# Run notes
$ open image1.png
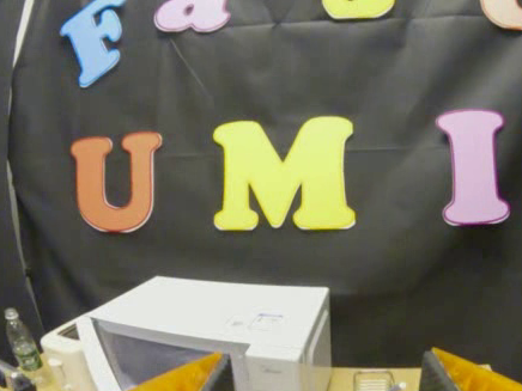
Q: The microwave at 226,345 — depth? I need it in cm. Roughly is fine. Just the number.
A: 54
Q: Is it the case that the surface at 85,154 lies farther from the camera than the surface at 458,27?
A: Yes
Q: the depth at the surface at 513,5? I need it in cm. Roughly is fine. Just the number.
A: 73
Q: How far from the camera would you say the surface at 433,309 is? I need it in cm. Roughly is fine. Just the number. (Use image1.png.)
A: 84
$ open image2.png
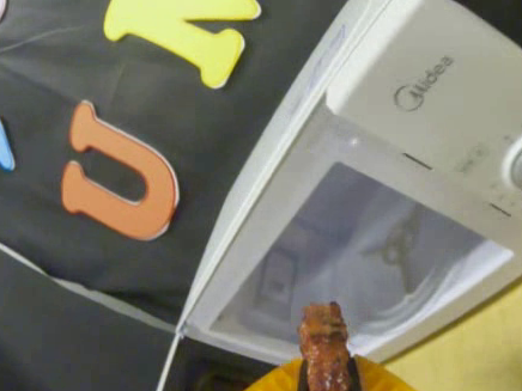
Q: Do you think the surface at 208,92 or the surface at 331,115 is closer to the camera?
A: surface at 331,115
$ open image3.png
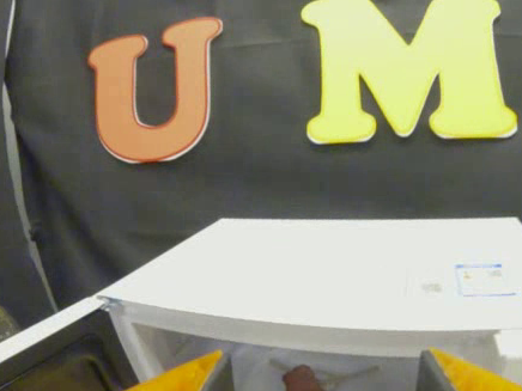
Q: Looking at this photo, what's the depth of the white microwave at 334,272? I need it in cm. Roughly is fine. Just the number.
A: 34
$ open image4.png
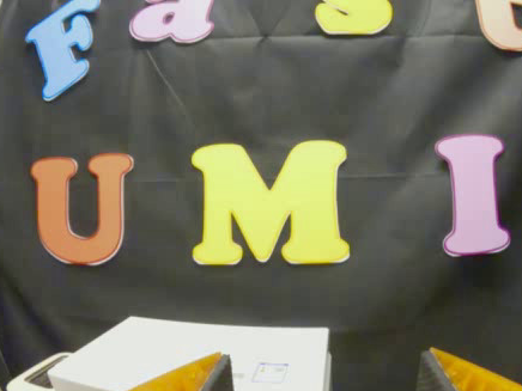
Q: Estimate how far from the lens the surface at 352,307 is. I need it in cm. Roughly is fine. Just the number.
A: 82
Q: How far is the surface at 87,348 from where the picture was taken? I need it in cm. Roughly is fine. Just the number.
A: 57
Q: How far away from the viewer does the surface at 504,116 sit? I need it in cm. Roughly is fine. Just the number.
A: 75
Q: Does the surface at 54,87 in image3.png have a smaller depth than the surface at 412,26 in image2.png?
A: No
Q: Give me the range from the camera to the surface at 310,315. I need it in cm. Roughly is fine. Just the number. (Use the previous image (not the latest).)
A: 26
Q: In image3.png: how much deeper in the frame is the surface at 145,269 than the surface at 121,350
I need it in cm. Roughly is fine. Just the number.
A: 8
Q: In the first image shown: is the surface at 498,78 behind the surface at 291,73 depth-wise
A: No
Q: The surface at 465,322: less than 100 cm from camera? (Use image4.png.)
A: Yes
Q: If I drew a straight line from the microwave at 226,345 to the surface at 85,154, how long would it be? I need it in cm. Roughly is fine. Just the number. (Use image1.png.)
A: 86
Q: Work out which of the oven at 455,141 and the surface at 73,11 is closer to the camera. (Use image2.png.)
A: oven at 455,141
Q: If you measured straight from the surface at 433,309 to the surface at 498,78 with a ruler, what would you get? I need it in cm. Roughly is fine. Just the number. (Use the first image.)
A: 68
